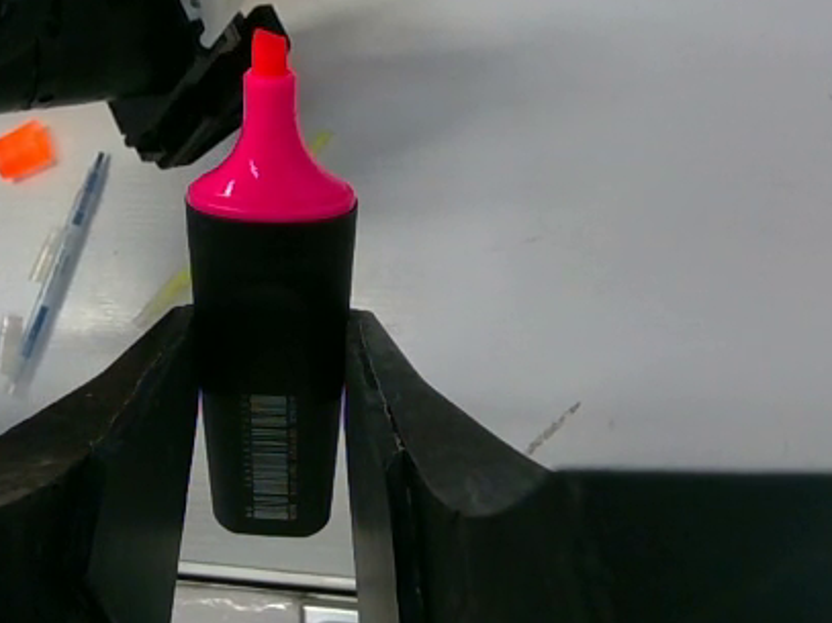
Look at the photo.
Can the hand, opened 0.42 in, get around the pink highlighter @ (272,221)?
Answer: no
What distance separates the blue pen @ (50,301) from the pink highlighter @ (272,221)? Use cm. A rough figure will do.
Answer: 36 cm
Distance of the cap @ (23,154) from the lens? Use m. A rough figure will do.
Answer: 0.47 m
